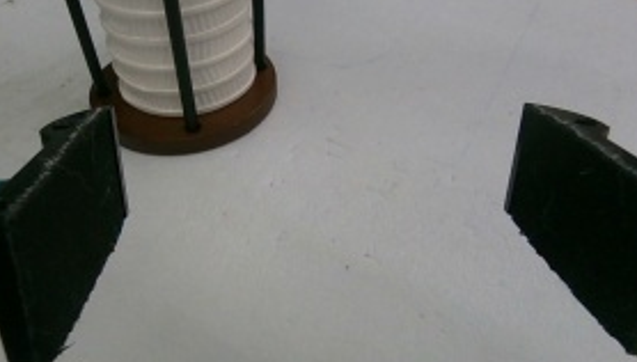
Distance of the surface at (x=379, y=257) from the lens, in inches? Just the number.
8.4
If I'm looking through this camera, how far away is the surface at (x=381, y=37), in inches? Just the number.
13.4
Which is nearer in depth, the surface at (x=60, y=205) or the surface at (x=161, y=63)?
surface at (x=60, y=205)
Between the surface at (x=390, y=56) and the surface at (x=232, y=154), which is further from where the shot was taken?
surface at (x=390, y=56)
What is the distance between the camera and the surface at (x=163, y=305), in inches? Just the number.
7.6
